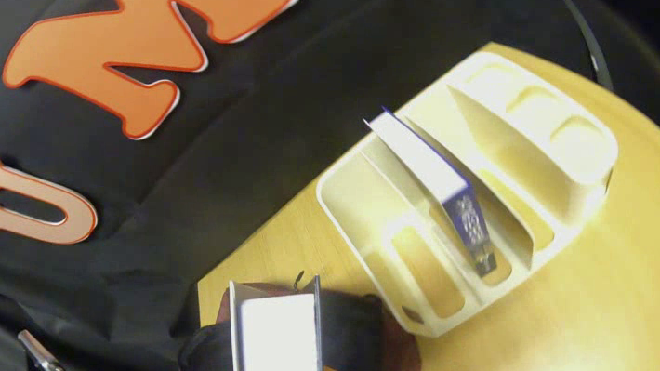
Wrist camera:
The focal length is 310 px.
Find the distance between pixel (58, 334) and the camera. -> 44.6 cm
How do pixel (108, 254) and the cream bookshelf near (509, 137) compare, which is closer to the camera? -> The cream bookshelf near (509, 137)
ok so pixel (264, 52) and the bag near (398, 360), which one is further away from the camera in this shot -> Pixel (264, 52)
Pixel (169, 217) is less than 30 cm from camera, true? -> No
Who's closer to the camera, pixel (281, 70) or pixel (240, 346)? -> Pixel (240, 346)
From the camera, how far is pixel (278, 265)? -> 62.5 cm
